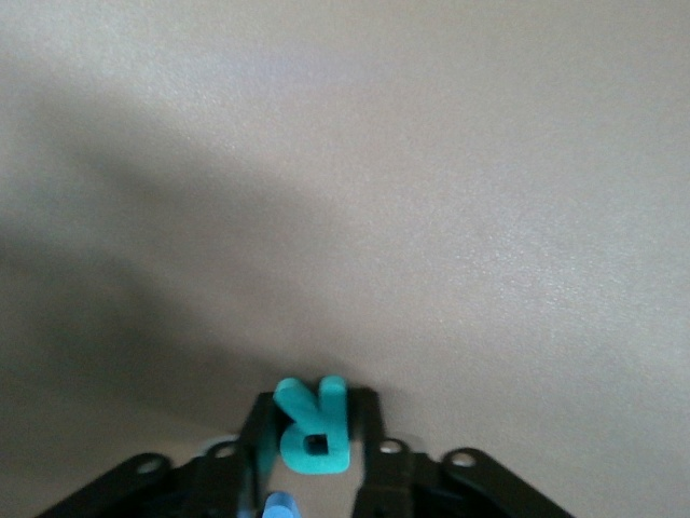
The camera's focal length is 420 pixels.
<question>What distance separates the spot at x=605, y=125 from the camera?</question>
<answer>15.4cm.</answer>
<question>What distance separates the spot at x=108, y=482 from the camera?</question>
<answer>10.1cm.</answer>
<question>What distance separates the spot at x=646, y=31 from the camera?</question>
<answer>15.2cm.</answer>
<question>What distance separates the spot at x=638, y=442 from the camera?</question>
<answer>16.3cm.</answer>
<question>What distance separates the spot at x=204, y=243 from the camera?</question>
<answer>15.2cm.</answer>
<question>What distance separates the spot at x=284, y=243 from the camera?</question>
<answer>15.3cm.</answer>
